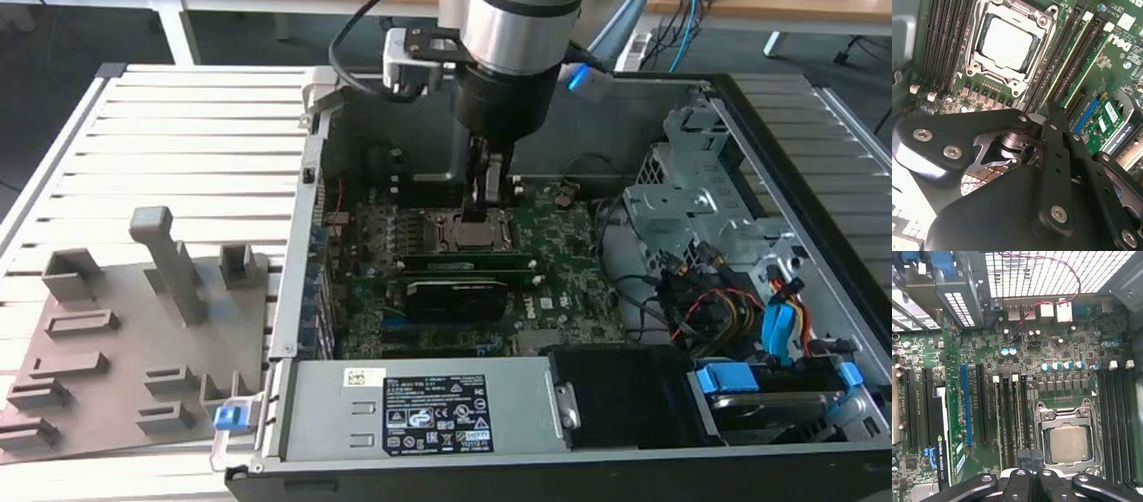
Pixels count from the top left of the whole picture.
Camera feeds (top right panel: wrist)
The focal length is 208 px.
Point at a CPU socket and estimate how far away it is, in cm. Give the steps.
Position in the image: (1006, 42)
Edge pixels: (968, 37), (1044, 53)
Size in the image = √((1044 - 968)² + (53 - 37)²) = 78 px
Physical size ≈ 7.9 cm
Depth = focal length × physical size / size in the image = 208 × 7.9 / 78 = 21.1 cm
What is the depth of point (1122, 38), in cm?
20.4
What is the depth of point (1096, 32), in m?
0.20
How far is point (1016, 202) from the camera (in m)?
0.07
